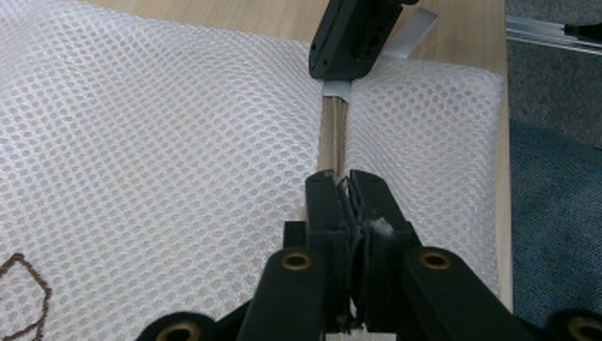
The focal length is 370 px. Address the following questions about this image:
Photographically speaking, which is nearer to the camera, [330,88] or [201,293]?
[201,293]

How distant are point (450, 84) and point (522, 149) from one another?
89 millimetres

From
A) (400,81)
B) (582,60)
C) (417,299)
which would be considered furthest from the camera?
(582,60)

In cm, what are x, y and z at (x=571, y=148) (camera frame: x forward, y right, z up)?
(21.1, 15.8, 1.3)

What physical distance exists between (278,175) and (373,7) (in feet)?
0.239

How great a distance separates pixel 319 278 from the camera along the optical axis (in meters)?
0.065

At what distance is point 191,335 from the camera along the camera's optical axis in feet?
0.194

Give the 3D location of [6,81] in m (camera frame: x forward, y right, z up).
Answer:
(0.169, -0.131, 0.040)

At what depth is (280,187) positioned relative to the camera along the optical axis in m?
0.146

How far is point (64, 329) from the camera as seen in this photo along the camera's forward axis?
4.91 inches

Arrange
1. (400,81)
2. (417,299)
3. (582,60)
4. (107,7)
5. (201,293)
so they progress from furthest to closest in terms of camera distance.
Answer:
1. (582,60)
2. (107,7)
3. (400,81)
4. (201,293)
5. (417,299)

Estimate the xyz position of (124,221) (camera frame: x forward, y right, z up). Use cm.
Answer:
(14.2, -6.6, -1.9)

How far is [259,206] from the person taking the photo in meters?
0.143

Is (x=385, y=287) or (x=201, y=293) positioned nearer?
(x=385, y=287)

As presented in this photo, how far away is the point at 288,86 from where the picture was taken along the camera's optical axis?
0.165 meters

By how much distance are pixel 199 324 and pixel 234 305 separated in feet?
0.231

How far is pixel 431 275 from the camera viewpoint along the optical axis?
65 mm

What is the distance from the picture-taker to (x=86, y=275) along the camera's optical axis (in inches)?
5.22

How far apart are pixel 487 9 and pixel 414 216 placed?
131 mm

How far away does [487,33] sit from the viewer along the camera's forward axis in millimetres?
186

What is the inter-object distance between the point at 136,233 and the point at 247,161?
49mm

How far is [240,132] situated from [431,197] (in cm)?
8.1

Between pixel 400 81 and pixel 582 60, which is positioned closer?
pixel 400 81
